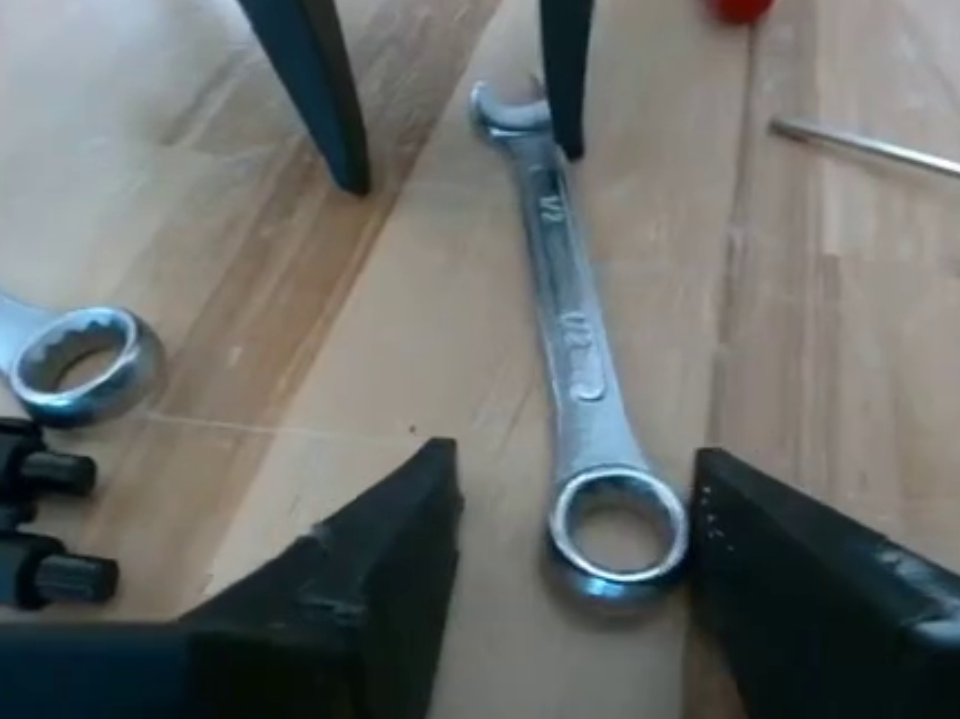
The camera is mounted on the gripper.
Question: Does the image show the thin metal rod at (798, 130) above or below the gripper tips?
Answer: In the image, the thin metal rod at (798, 130) is above the gripper tips.

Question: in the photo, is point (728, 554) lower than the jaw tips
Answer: Yes.

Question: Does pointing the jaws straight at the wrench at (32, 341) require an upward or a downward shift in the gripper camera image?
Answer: The gripper should go up.

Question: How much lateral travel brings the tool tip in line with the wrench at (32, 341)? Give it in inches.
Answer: Close to 3.3 inches to the left.

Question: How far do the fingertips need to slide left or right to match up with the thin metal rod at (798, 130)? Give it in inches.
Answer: Should be 2.1 inches to the right.

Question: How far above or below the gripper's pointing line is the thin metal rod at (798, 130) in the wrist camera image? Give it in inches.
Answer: Nudge it 1.8 inches up.

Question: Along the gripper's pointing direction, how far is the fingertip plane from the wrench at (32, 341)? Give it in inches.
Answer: 0.4 inches in the pointing direction.

